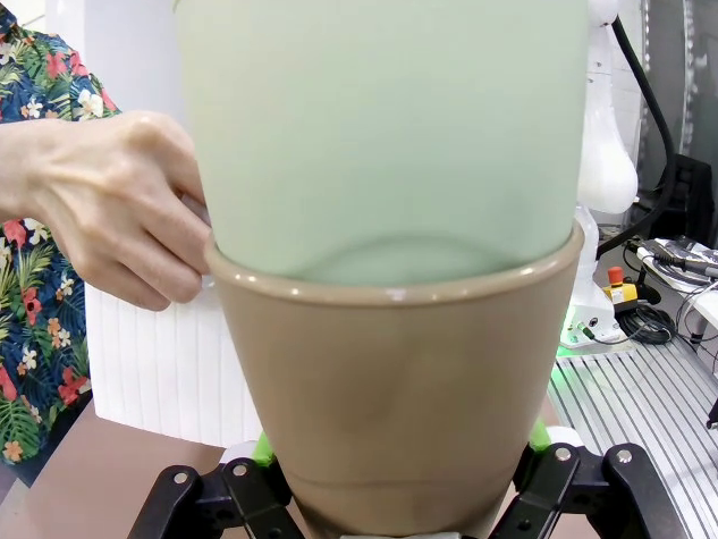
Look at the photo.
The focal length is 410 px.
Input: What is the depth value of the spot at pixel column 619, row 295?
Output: About 0.834 m.
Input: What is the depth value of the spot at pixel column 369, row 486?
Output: About 0.081 m.
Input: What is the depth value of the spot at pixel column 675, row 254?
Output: About 0.889 m.
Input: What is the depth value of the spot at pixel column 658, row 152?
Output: About 2.887 m.
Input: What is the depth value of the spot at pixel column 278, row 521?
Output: About 0.080 m.
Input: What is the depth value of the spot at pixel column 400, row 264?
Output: About 0.062 m.
